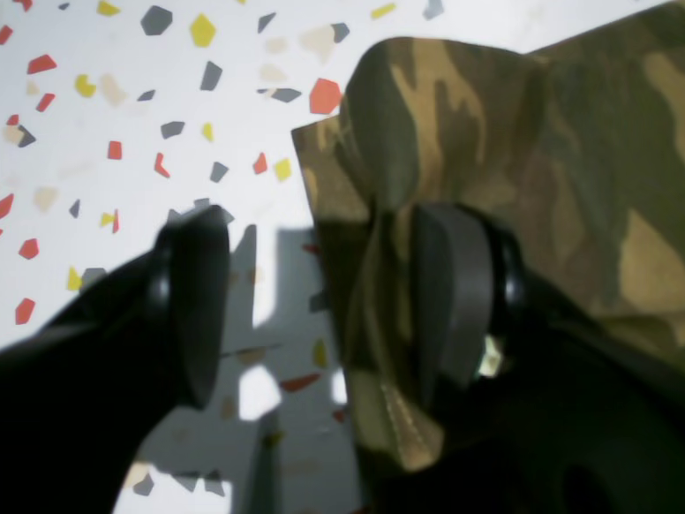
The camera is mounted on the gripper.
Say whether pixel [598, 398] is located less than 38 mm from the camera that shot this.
no
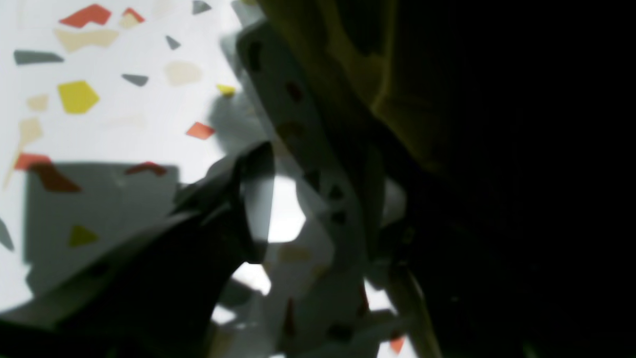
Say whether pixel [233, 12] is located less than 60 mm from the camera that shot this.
no
